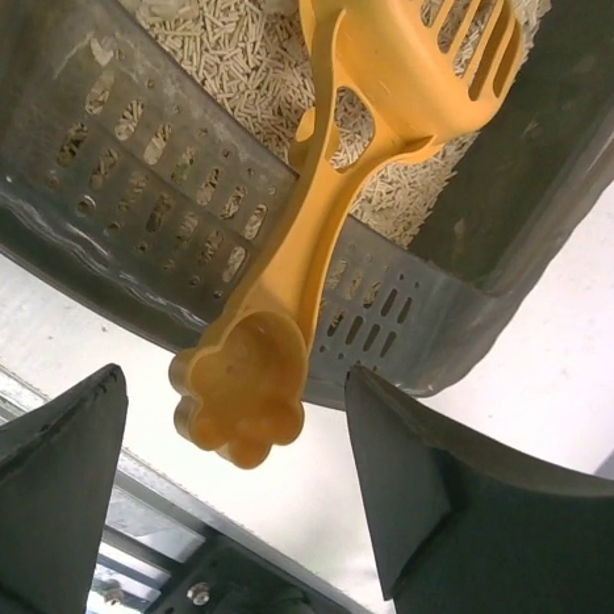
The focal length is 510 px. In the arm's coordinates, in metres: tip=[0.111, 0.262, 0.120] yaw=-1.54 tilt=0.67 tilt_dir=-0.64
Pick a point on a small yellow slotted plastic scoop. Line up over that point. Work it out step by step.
Small yellow slotted plastic scoop: pixel (241, 380)
Going straight down, the gripper lands at: (236, 375)
Offset right in the image: about 0.000 m
Offset up in the image: about 0.000 m
Image right, in the arm's axes = (cos(yaw), sin(yaw)) = (cos(-1.54), sin(-1.54)) = (0.031, -1.000)
Image up, in the arm's axes = (-sin(yaw), cos(yaw)) = (1.000, 0.031)
Move = offset right * image right + offset up * image up = 0.000 * (0.031, -1.000) + 0.000 * (1.000, 0.031) = (0.000, 0.000) m
Target = tip + move = (0.111, 0.262) + (0.000, 0.000) = (0.111, 0.262) m
Distance to move = sqrt(0.000^2 + 0.000^2) = 0.000 m
Lined up before moving (within 0.02 m)? 0.000 < 0.02, so yes
